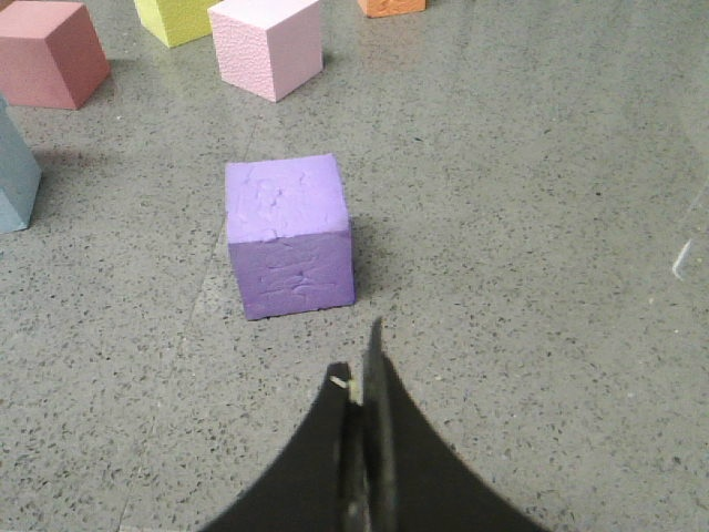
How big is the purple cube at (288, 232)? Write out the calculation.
Actual span ≈ 8.1 cm
Opposite edges: (279, 160), (298, 312)
Apparent span = sqrt((298 - 279)^2 + (312 - 160)^2) = 153 px
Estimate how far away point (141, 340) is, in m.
0.287
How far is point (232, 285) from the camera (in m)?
0.310
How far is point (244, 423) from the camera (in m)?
0.254
